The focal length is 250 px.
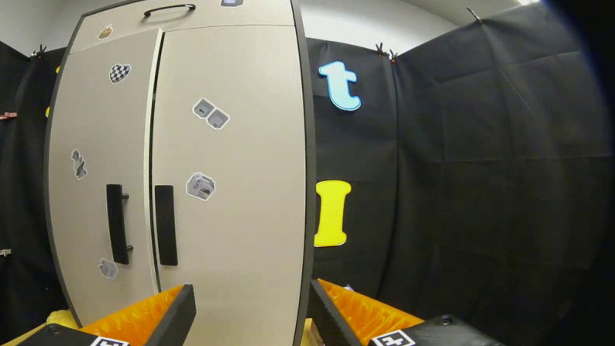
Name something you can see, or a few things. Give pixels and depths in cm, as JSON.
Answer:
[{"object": "beige cabinet", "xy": [211, 200], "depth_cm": 34.8}]

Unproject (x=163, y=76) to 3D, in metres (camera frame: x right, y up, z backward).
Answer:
(-0.230, 0.188, -0.335)

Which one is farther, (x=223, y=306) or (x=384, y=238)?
(x=384, y=238)

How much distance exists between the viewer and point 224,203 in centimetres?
35.3

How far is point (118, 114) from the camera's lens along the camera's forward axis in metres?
0.314

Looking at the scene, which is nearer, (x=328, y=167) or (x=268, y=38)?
(x=268, y=38)

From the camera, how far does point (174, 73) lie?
1.117 ft

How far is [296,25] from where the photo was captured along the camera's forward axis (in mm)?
406

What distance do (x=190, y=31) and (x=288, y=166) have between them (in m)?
0.335

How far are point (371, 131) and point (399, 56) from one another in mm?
609

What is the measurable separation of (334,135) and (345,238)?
557 millimetres

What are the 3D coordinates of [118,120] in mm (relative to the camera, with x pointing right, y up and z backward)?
(-304, 103, -313)

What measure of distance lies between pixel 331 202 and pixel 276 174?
2.651 feet

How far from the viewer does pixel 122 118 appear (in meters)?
0.315

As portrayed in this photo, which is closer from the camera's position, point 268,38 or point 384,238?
point 268,38

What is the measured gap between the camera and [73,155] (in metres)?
0.289

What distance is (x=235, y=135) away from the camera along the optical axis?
36.3 cm

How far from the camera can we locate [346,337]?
0.263ft
